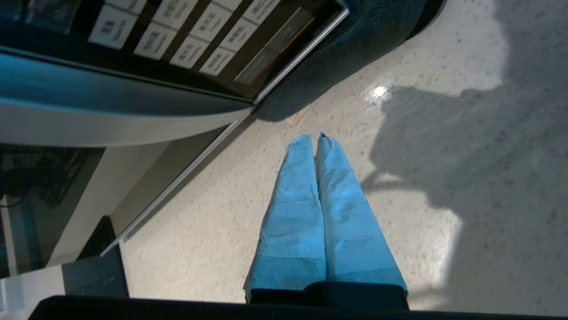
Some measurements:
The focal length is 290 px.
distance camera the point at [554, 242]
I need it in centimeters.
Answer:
Roughly 14.5 cm.
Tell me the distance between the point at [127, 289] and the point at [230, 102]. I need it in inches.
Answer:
Roughly 16.0 in.
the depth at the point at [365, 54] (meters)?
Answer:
Roughly 0.197 m.
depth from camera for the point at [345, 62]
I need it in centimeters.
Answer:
Roughly 20.7 cm.
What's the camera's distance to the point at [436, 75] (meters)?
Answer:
Roughly 0.169 m.
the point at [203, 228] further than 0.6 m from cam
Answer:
No.
